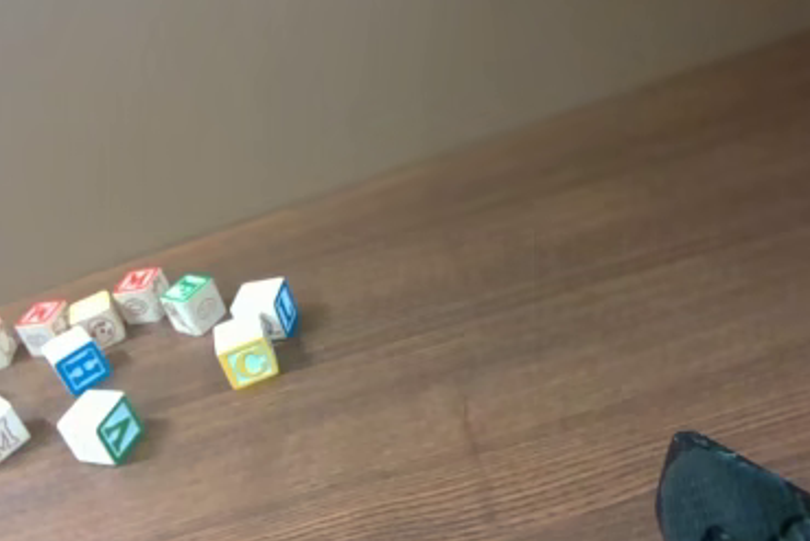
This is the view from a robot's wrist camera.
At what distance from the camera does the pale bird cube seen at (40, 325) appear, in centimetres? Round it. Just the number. 53
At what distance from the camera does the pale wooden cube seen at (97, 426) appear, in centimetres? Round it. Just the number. 39
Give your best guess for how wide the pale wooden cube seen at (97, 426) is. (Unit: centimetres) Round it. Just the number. 4
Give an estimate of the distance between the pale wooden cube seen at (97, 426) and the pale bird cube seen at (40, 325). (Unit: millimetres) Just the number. 165
